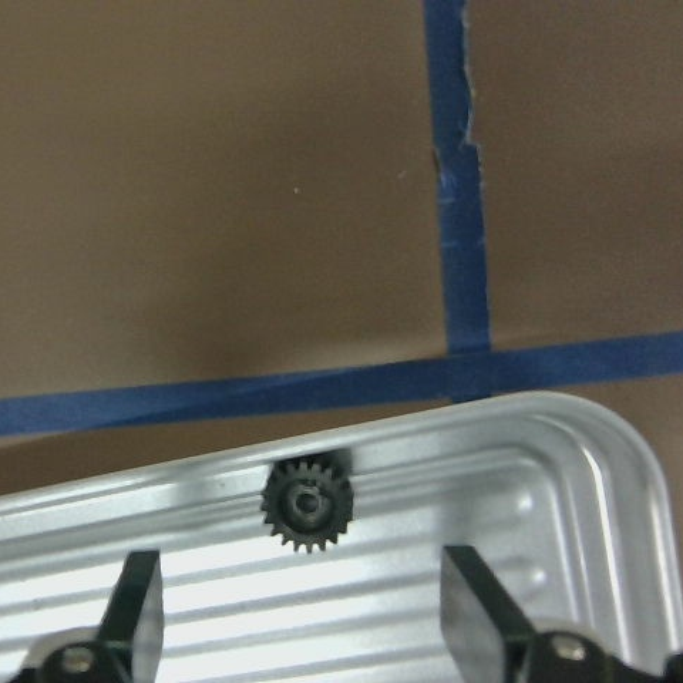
**Is the gear @ (309, 497) within a radius of 1 centimeter around the gripper fingertips? Write 1 for yes and 0 for no.**
0

